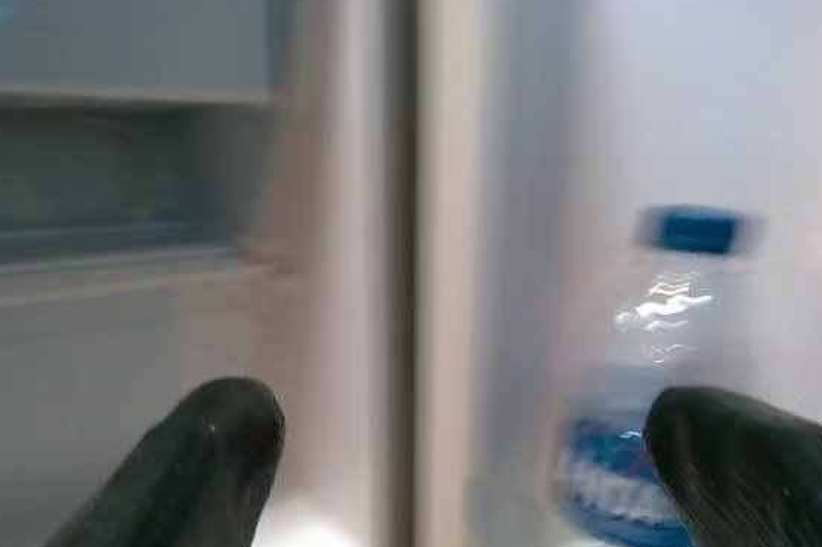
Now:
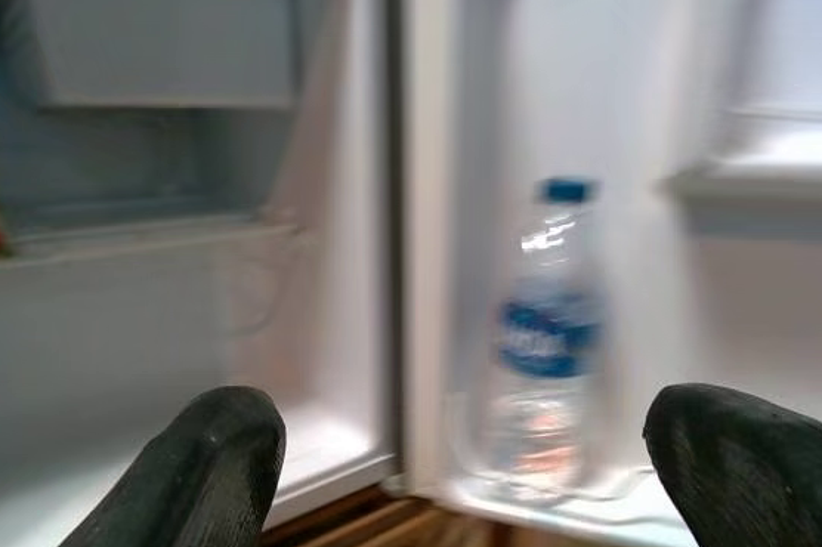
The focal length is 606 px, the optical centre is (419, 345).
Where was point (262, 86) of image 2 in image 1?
[230, 75]
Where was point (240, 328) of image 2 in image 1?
hidden
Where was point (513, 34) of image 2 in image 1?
out of view
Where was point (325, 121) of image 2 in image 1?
[318, 126]
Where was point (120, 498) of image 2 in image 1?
on the gripper
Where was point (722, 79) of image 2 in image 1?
out of view
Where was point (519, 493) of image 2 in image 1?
out of view
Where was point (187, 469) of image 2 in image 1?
on the gripper
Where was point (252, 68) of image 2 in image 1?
[215, 50]
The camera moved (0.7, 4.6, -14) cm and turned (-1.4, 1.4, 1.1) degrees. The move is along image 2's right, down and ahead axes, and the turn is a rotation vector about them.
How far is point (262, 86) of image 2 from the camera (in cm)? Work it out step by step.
In image 1: (230, 75)
Lens distortion: small
Corrected for the turn = (230, 75) rotated by (1.4, -1.4, -1.1) degrees = (206, 59)
Disparity in x = 206 − 262 = -56 px
Pixels from centre = 206 − 419 = -213 px
Depth = (focal length × move right − pixels from centre × move ahead) ÷ disparity = (606 × 0.7 − (-213) × (-14)) ÷ (-56) = (424.2 − 2982) ÷ (-56) = -2557.8 ÷ (-56) = 45.7 cm
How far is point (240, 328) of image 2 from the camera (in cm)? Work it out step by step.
In image 1: hidden, so can't triangulate
Estimated depth ≈ 60.9 cm
